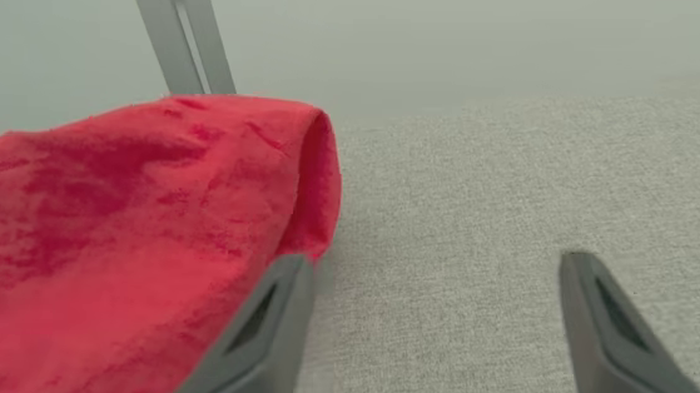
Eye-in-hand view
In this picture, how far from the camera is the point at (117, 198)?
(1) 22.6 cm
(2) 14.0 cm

(1) 22.6 cm

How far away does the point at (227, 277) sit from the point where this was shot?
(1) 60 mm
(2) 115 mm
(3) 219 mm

(3) 219 mm

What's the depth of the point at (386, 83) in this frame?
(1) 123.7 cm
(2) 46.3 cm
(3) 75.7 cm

(3) 75.7 cm

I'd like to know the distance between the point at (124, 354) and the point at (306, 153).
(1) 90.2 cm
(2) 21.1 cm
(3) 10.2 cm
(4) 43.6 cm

(3) 10.2 cm

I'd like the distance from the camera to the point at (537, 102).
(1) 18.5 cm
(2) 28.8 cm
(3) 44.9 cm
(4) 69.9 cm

(3) 44.9 cm

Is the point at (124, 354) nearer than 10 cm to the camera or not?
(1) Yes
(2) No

(2) No

